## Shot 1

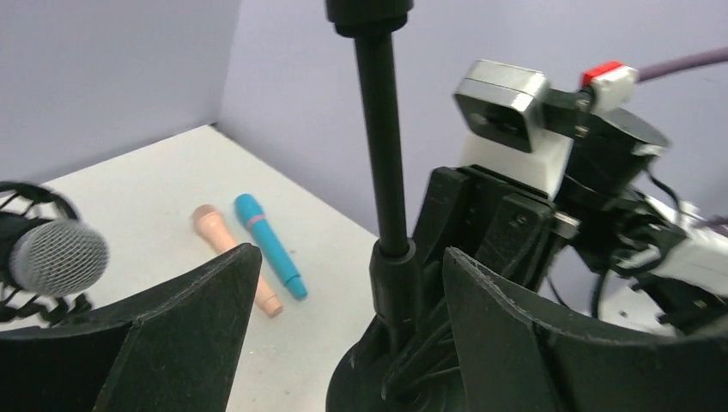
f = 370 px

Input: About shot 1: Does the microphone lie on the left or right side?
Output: left
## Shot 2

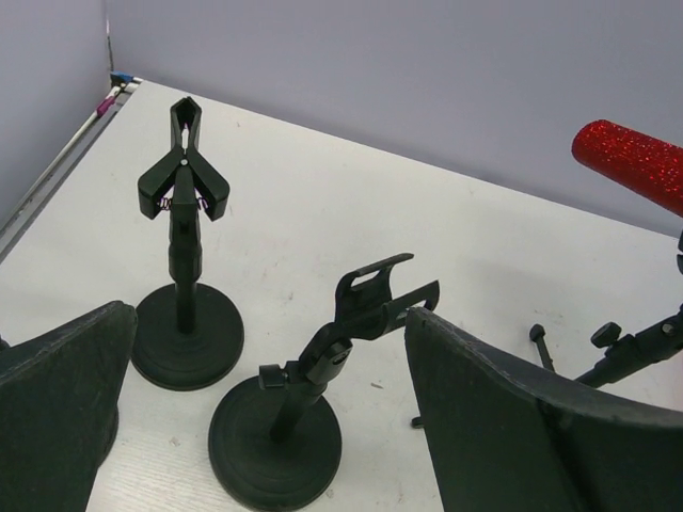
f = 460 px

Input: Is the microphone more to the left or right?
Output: right
